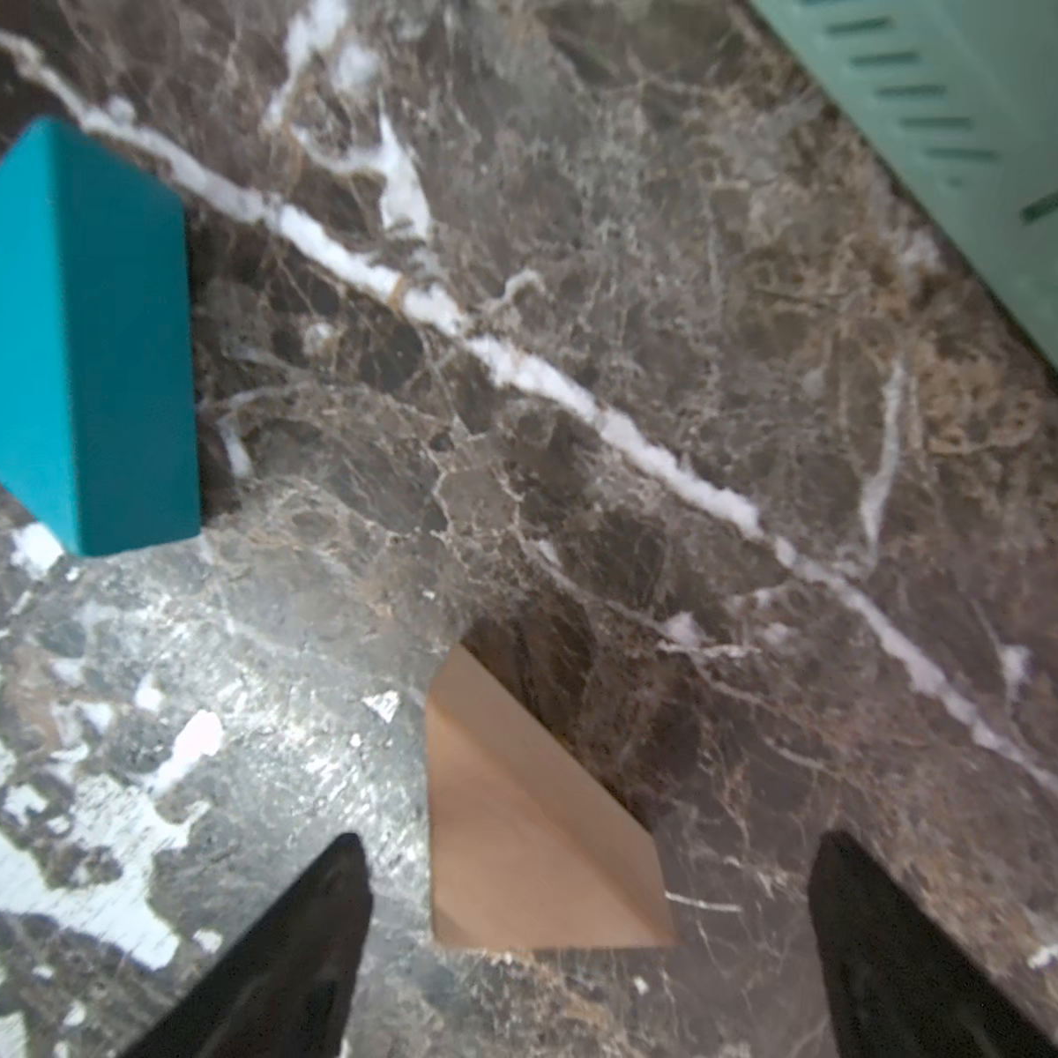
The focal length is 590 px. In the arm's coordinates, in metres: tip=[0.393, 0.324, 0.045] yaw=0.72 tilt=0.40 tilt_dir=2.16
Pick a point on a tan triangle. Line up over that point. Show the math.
Tan triangle: pixel (527, 823)
Spot straight below the gripper: (591, 852)
Gap right in the picture ≈ -0.010 m
Gap up in the picture ≈ 0.006 m
Picture right, in the arm's axes = (cos(yaw), sin(yaw)) = (cos(0.72), sin(0.72)) = (0.752, 0.659)
Picture up, in the arm's axes = (-sin(yaw), cos(yaw)) = (-0.659, 0.752)
Move = gap right · picture right + gap up · picture up = -0.010 · (0.752, 0.659) + 0.006 · (-0.659, 0.752) = (-0.011, -0.002) m
Goal = tip + move = (0.393, 0.324) + (-0.011, -0.002) = (0.382, 0.322) m
Distance to move = √((-0.011)² + (-0.002)²) = 0.011 m
Lined up before the move (within 0.02 m)? 0.011 < 0.02, so yes
